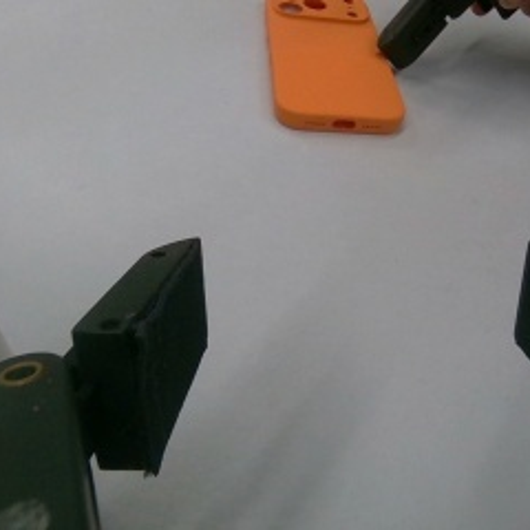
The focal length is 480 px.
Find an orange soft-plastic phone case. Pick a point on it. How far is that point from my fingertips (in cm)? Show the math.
Where the fingertips would meet: at (356, 273), depth ≈ 11.2 cm
Orange soft-plastic phone case: at (334, 87), depth ≈ 27.8 cm
Ahead = object depth - fingertip depth = 27.8 - 11.2 = 16.6 cm
Right of the fingertips ≈ 0.2 cm
Down from the fingertips ≈ -10.6 cm
Total distance = √(ahead² + right² + down²) = √(16.6² + 0.2² + (-10.6)²) = 19.7 cm
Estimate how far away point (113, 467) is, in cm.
7.4
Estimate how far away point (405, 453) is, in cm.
16.7
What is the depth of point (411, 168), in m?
0.26
